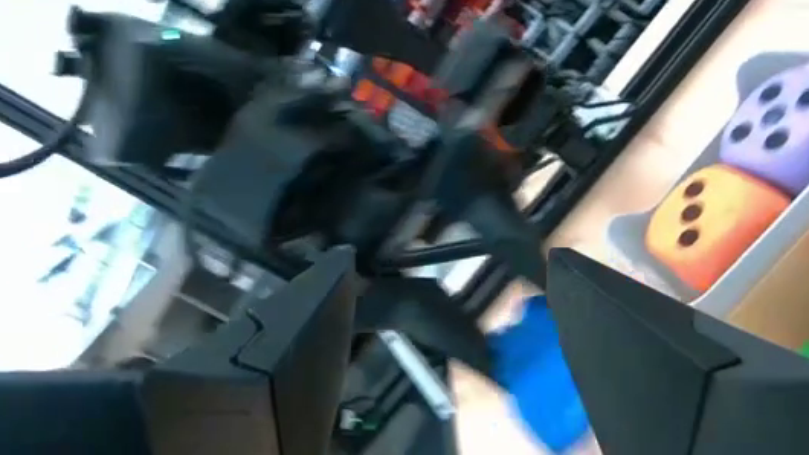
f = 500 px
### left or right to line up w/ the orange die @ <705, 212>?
Right

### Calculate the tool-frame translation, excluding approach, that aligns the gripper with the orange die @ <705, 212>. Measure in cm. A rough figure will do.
Right by 20 centimeters, down by 8 centimeters

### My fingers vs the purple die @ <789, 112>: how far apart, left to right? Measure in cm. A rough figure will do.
Right by 25 centimeters

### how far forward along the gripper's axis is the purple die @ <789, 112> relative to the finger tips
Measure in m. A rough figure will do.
Roughly 0.22 meters

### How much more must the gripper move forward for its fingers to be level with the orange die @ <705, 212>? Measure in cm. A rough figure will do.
Roughly 21 centimeters

